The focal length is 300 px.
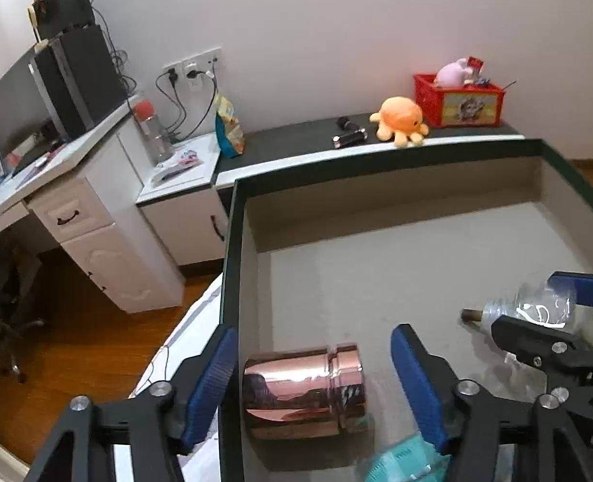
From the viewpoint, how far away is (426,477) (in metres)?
0.075

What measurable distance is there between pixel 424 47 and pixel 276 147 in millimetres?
741

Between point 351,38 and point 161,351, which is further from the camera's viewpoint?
point 351,38

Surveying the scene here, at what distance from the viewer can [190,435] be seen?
62 millimetres

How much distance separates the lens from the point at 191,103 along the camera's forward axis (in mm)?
1053

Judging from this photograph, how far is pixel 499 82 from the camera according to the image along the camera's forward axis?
99.4 cm

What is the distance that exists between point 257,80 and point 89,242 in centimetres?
85.2

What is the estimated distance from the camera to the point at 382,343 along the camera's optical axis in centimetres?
16.3

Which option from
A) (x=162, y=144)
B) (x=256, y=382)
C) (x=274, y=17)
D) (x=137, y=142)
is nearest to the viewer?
(x=256, y=382)

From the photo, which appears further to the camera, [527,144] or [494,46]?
[494,46]

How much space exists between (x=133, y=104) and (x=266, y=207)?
106.2 centimetres

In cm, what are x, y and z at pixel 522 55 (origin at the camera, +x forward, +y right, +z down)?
(87.6, 104.6, -89.6)

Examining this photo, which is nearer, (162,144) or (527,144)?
(527,144)

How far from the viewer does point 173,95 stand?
1.019 meters

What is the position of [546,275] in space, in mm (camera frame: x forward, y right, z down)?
(162, 187, 24)

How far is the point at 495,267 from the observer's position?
0.590ft

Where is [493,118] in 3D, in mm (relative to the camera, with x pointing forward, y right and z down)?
(916, 772, -500)

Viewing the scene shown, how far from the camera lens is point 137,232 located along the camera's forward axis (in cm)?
92.5

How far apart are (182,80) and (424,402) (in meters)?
1.237

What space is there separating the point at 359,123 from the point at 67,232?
1128mm

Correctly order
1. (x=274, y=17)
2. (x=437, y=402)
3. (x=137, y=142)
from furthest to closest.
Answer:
(x=137, y=142), (x=274, y=17), (x=437, y=402)

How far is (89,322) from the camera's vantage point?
1.158m

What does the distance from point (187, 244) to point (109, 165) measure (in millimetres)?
430
